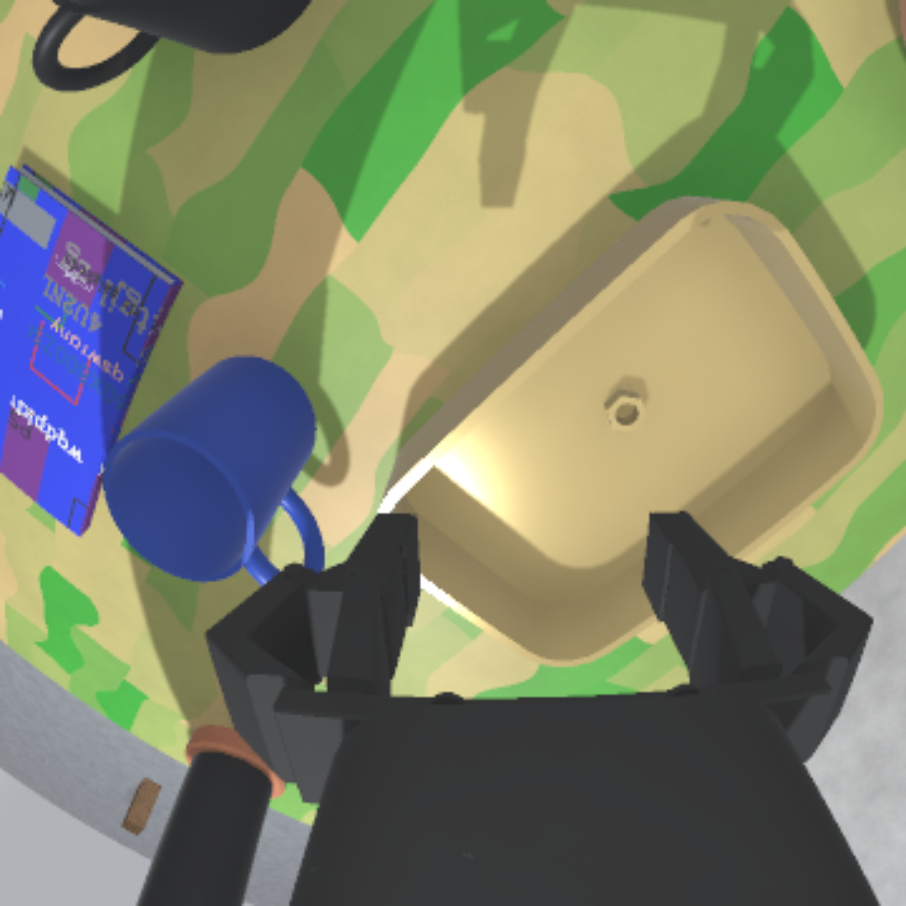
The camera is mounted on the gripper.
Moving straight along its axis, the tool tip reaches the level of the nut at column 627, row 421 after 10.3 cm.
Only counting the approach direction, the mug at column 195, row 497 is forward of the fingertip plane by 8.2 cm.
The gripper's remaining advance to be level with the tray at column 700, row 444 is 11.0 cm.
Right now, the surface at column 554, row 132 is 16.1 cm from the gripper tips.
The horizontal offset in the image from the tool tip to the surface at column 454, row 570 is 3.0 cm left.
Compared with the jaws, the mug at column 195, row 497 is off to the left.
